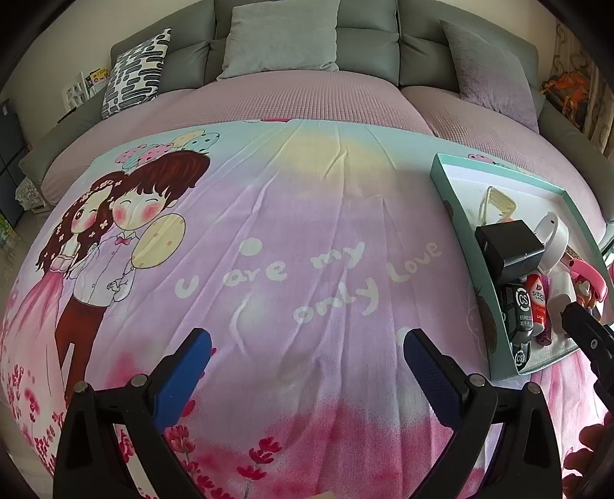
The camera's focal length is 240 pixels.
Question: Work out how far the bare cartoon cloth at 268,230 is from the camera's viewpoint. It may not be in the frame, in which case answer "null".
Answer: Approx. 195 mm.

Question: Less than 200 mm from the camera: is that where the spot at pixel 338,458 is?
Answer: Yes.

